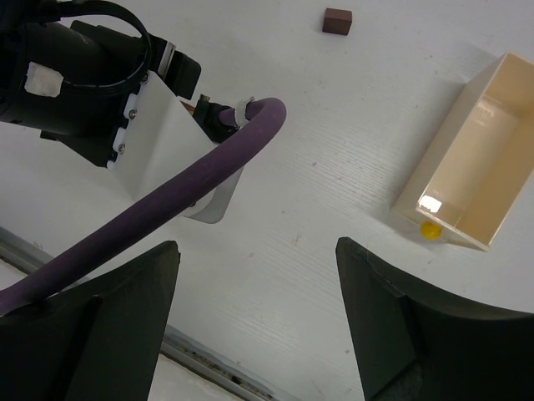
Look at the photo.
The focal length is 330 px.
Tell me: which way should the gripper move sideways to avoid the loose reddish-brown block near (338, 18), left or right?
Left
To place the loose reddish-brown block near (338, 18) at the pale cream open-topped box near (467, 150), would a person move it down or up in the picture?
Down
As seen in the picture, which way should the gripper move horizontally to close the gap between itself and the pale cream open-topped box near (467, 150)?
Right
